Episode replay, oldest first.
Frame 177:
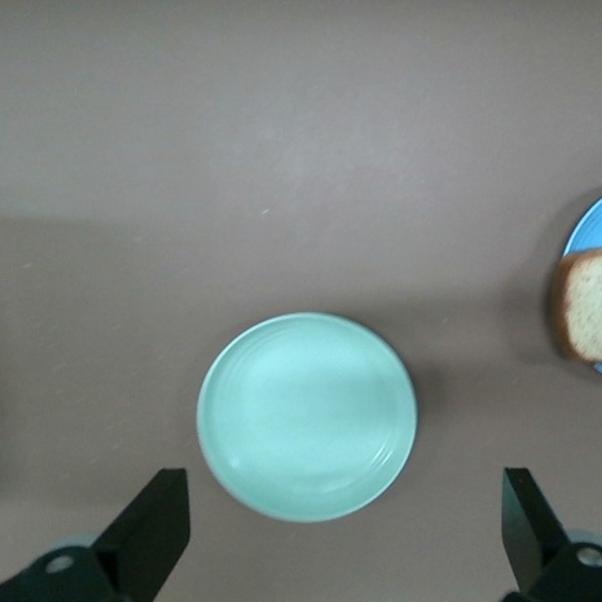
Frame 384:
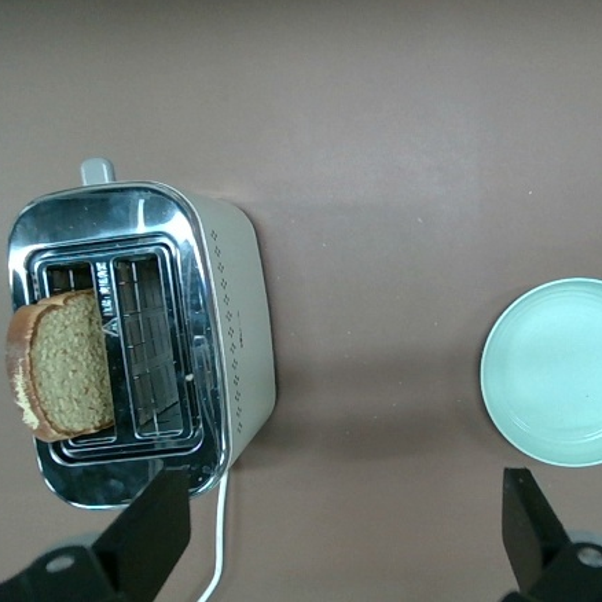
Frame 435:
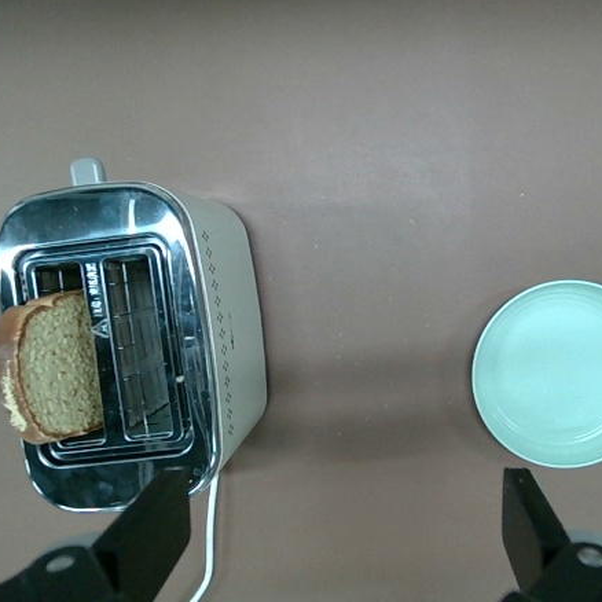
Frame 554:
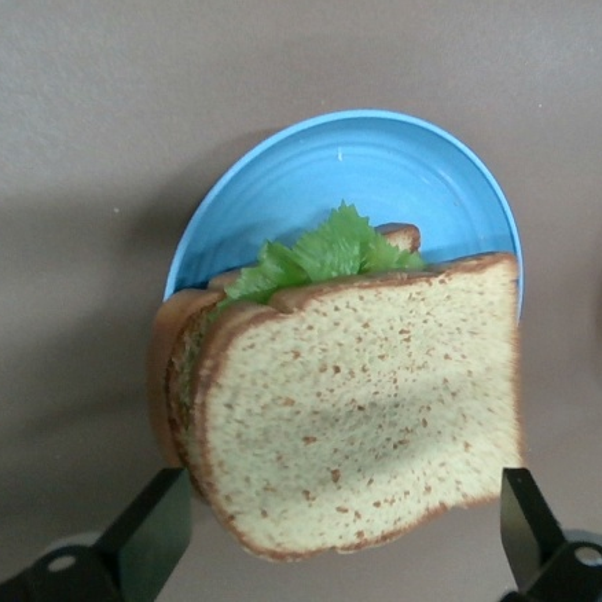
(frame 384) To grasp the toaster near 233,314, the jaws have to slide left.
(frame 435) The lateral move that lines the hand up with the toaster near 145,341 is 18 cm to the left.
